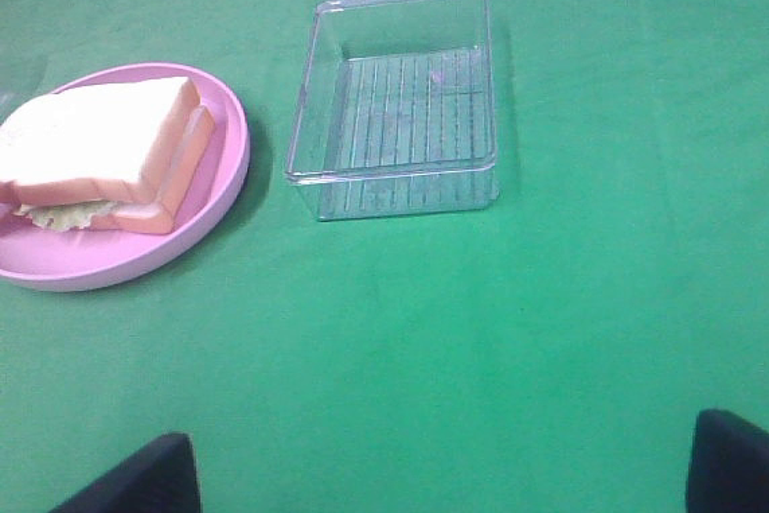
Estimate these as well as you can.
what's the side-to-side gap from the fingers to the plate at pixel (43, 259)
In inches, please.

left by 9.7 inches

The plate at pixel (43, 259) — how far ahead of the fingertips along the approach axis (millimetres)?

330 millimetres

